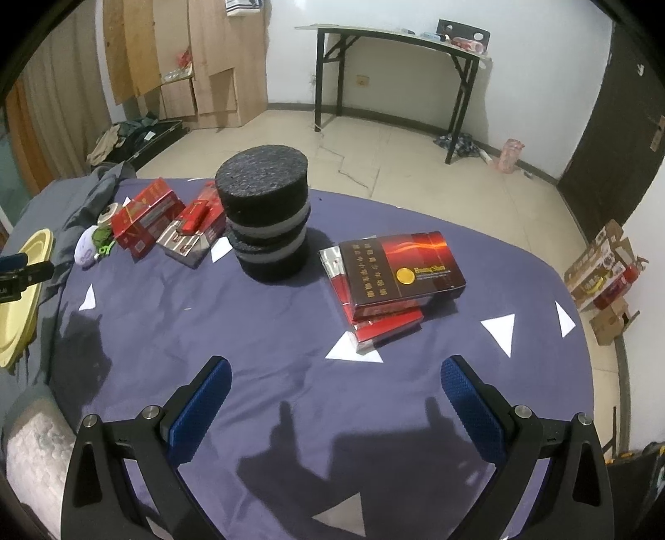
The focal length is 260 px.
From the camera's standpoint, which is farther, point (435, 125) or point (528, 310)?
point (435, 125)

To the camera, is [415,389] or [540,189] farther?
[540,189]

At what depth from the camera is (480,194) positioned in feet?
4.289

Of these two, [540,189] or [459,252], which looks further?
[540,189]

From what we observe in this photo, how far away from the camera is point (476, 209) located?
4.031ft

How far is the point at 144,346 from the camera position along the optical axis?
0.212 metres

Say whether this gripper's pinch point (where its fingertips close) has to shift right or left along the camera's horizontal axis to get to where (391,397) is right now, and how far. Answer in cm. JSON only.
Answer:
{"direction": "right", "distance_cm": 5.0}

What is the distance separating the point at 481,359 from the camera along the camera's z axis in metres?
0.207

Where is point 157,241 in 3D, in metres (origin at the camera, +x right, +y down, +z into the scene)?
(-0.210, -0.041, 0.260)

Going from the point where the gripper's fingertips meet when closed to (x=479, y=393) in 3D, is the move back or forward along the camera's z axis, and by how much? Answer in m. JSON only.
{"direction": "back", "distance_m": 0.055}

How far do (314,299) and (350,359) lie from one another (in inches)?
2.68

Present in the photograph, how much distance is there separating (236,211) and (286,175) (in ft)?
0.153

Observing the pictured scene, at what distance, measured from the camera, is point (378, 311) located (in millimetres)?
200

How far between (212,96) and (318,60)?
77.5 centimetres

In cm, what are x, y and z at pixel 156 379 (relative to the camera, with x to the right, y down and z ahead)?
(-17.0, 10.2, 19.5)

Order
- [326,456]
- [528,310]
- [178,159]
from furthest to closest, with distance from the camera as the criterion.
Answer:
[178,159]
[528,310]
[326,456]

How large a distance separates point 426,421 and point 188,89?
7.262ft

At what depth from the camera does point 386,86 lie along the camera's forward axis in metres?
1.492

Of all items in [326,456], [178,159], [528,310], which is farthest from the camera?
[178,159]

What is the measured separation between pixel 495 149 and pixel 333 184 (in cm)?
143.9

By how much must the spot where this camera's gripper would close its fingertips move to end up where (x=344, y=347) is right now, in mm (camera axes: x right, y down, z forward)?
(12, 27, 91)

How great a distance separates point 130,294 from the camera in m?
0.246

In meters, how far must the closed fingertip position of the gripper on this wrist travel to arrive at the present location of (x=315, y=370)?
0.092

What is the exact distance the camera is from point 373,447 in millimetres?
171

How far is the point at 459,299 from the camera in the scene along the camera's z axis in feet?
0.799

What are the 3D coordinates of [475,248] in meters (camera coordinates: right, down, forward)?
(0.180, -0.033, 0.282)

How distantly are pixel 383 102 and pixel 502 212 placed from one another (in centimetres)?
119.1
